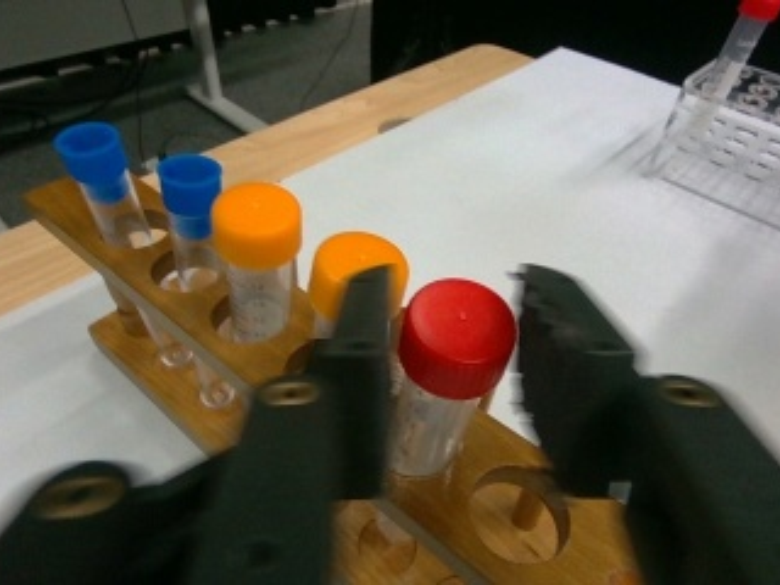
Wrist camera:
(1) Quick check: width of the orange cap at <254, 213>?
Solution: 2.0cm
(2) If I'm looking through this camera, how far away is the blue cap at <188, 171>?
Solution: 14.1cm
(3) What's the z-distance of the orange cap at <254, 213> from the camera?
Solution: 12.2cm
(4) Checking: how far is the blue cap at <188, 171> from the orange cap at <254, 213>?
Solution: 3.3cm
